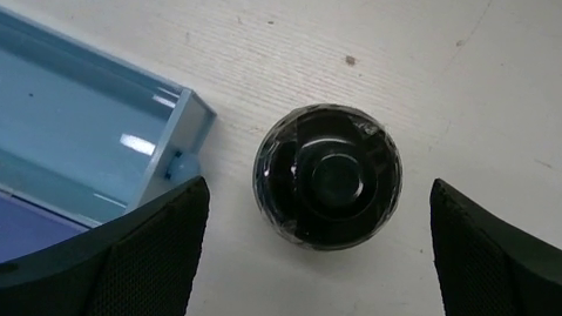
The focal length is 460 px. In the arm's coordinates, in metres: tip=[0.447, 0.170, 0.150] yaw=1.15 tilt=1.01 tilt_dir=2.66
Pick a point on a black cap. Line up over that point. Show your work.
Black cap: at (327, 172)
Where the gripper would land: (317, 189)
Error right in the image ≈ 0.003 m
Error up in the image ≈ 0.006 m
Image right, in the arm's axes = (cos(yaw), sin(yaw)) = (cos(1.15), sin(1.15)) = (0.408, 0.913)
Image up, in the arm's axes = (-sin(yaw), cos(yaw)) = (-0.913, 0.408)
Move = error right * image right + error up * image up = 0.003 * (0.408, 0.913) + 0.006 * (-0.913, 0.408) = (-0.004, 0.005) m
New position = tip + move = (0.447, 0.170) + (-0.004, 0.005) = (0.443, 0.175) m
Length of the move = sqrt((-0.004)^2 + 0.005^2) = 0.006 m
Already lined up (within 0.02 m)? 0.006 < 0.02, so yes
